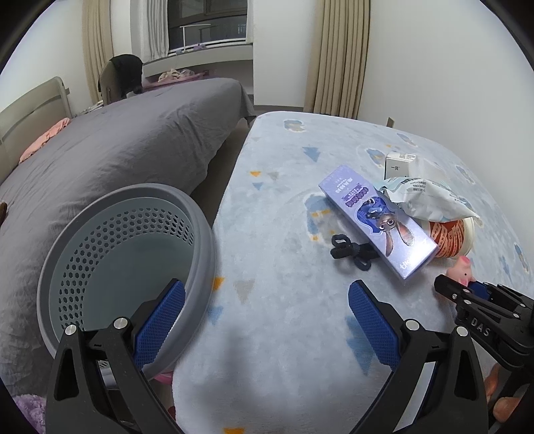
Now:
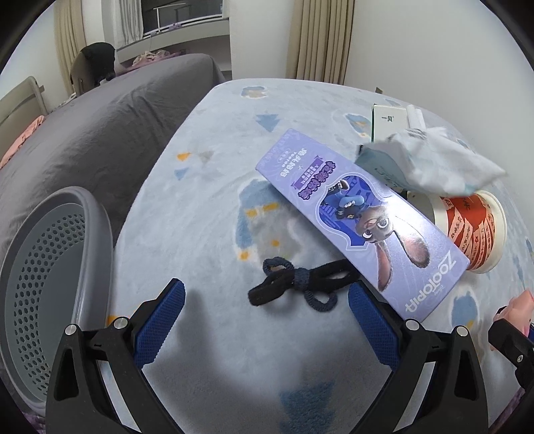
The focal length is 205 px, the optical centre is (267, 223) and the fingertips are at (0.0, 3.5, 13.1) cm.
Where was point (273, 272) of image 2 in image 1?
[338, 243]
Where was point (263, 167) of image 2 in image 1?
[324, 185]
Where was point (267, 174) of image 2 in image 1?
[327, 190]
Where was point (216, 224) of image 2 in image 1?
[293, 220]
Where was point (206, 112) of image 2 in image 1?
[261, 140]
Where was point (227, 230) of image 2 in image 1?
[301, 224]
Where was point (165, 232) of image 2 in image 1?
[256, 224]
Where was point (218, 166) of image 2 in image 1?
[285, 183]
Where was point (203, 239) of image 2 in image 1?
[286, 229]
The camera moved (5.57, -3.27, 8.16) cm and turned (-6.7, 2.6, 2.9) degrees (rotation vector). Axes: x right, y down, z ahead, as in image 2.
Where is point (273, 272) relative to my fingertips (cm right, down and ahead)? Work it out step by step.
Match in image 1: (338, 243)
Lens distortion: small
Without the rotation = (338, 243) rotated by (6.7, -2.6, -2.9) degrees = (328, 216)
Shift in y = 216 - 272 = -56 px
Pixels from centre = 216 - 223 = -7 px
Depth = (focal length * move down - pixels from centre * move ahead) / shift = (205 * (-3.27) - (-7) * 8.16) / (-56) = (-670.35 - (-57.12)) / (-56) = -613.23 / (-56) = 11.0 cm
Right of the camera = (x - centre x) * depth / focal length = (273 - 267) * 11.0 / 205 = 0.3 cm
Down from the camera = (y - centre y) * depth / focal length = (272 - 223) * 11.0 / 205 = 2.6 cm
Offset = (right, down, depth) - fingertips = (0.3, 2.6, 11.0) - (0.0, 3.5, 13.1) = (0.3, -0.9, -2.1) cm
Between the fingers? maybe
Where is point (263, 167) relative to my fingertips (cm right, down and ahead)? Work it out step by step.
Match in image 1: (324, 185)
Lens distortion: small
Without the rotation = (324, 185) rotated by (6.7, -2.6, -2.9) degrees = (313, 157)
Shift in x = 313 - 263 = 50 px
Pixels from centre = 313 - 267 = 46 px
Depth = (focal length * move right - pixels from centre * move ahead) / shift = (205 * 5.57 - 46 * 8.16) / 50 = (1141.85 - 375.36) / 50 = 766.49 / 50 = 15.3 cm
Right of the camera = (x - centre x) * depth / focal length = (263 - 267) * 15.3 / 205 = -0.3 cm
Down from the camera = (y - centre y) * depth / focal length = (167 - 223) * 15.3 / 205 = -4.2 cm
Offset = (right, down, depth) - fingertips = (-0.3, -4.2, 15.3) - (0.0, 3.5, 13.1) = (-0.3, -7.7, 2.2) cm
Between the fingers? no
